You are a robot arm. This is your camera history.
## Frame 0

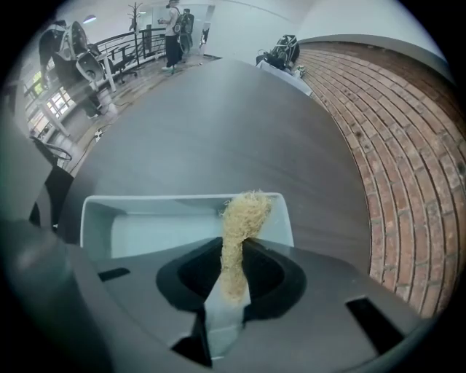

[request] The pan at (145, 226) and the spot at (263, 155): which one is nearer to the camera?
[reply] the pan at (145, 226)
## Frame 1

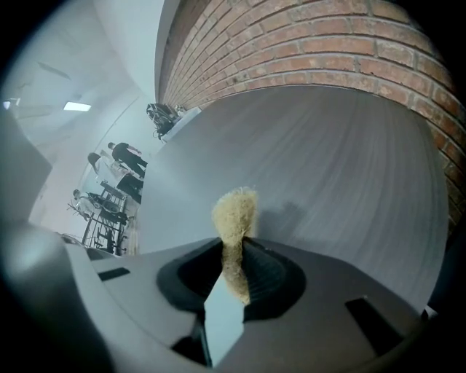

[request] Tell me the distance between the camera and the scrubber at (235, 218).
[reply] around 10.2 cm
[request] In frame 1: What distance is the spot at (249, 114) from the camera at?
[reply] around 32.8 cm
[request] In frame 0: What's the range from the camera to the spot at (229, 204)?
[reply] around 11.1 cm
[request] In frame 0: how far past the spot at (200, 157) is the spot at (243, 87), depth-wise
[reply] around 12.2 cm
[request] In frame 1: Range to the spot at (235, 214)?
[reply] around 10.3 cm
